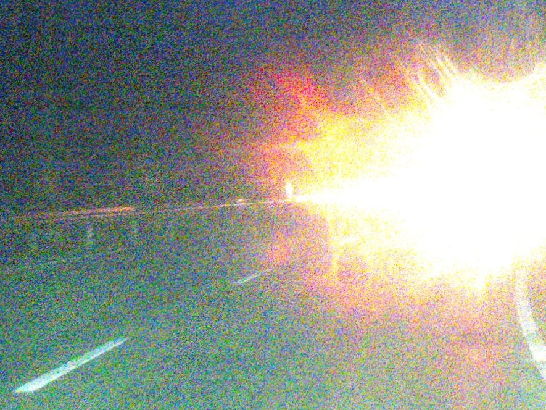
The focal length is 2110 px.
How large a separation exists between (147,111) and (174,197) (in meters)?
2.55

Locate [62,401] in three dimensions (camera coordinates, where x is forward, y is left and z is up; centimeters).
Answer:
(1352, 134, -123)

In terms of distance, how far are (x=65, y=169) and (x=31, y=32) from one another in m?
3.09

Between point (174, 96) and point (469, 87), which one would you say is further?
point (174, 96)

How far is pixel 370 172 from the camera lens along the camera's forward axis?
3132 centimetres

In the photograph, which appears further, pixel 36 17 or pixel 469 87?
pixel 36 17

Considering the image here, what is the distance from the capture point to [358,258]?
103ft

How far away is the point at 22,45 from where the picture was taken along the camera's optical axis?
4676cm

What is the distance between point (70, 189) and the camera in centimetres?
4702

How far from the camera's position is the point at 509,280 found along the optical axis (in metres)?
31.0

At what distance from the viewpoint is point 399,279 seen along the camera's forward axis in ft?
102

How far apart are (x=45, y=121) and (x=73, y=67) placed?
134 centimetres

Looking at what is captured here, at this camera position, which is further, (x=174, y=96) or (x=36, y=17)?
(x=174, y=96)

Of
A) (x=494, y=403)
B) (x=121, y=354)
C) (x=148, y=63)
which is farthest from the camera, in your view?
(x=148, y=63)

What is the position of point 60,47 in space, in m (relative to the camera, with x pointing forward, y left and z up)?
(47.03, 4.70, 3.47)

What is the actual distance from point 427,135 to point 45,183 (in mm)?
17239

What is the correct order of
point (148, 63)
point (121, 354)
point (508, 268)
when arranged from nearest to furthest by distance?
point (121, 354), point (508, 268), point (148, 63)

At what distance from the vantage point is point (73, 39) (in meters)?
47.1

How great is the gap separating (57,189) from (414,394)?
33423mm

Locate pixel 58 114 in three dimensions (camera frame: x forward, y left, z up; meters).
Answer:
(46.95, 4.73, 1.98)

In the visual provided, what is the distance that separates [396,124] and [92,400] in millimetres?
18103

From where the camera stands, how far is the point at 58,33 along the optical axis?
47.0 metres

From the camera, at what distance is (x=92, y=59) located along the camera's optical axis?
46.9 metres
